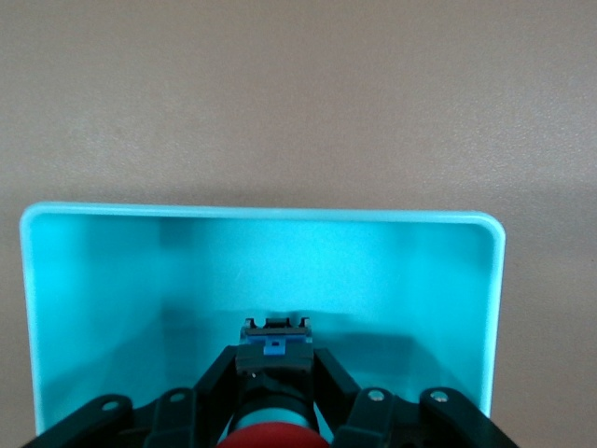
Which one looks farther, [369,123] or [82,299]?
[369,123]

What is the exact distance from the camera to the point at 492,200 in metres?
0.162

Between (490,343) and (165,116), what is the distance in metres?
0.163

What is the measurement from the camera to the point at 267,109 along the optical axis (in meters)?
0.167

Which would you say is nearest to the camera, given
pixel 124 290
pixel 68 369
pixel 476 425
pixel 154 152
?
pixel 476 425

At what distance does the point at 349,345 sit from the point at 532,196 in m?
0.108

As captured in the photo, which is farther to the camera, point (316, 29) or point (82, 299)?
point (316, 29)

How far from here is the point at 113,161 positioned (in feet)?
0.580

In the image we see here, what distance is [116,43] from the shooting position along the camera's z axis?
0.557 feet

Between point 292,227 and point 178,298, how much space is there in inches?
2.65

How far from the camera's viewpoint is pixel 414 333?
0.550 feet

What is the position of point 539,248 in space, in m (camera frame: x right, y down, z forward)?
(0.108, 0.009, 0.163)

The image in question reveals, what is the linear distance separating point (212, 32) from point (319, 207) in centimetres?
9.5

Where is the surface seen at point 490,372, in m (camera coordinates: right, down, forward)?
(0.056, 0.043, 0.106)

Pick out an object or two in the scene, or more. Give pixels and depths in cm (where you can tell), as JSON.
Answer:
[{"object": "cyan box", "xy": [262, 215], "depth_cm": 11.0}, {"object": "red button", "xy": [274, 437]}]

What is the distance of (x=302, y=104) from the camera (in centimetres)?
16.5

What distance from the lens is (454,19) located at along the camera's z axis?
155mm

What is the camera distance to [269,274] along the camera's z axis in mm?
175
